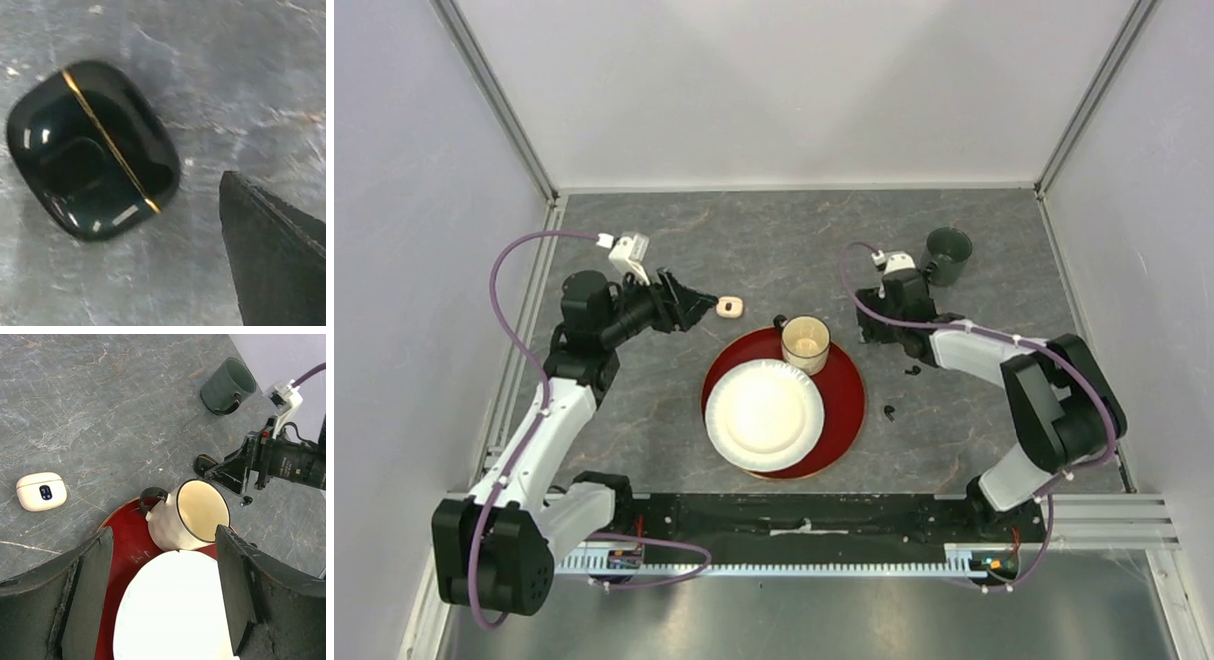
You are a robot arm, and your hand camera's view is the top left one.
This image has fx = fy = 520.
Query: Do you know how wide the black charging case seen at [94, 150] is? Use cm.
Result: 4.4cm
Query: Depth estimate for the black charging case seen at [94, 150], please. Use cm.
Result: 15.3cm
